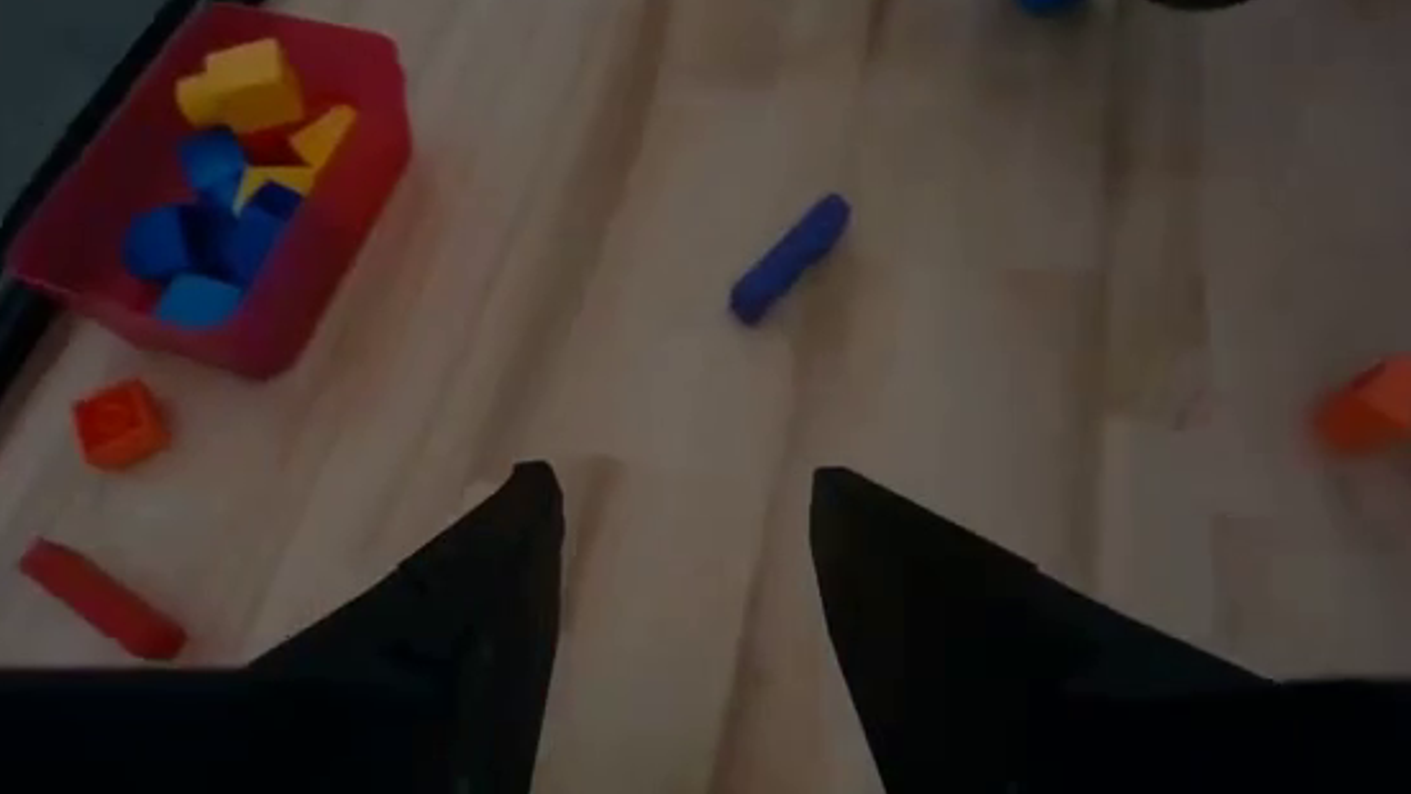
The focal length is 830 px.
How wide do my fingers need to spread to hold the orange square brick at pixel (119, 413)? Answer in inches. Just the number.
1.5
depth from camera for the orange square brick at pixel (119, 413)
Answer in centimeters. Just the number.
39.1
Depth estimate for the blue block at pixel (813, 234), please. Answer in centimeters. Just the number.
40.9
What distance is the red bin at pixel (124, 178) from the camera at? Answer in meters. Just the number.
0.424
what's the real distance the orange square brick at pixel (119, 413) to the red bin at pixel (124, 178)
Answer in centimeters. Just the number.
12.5
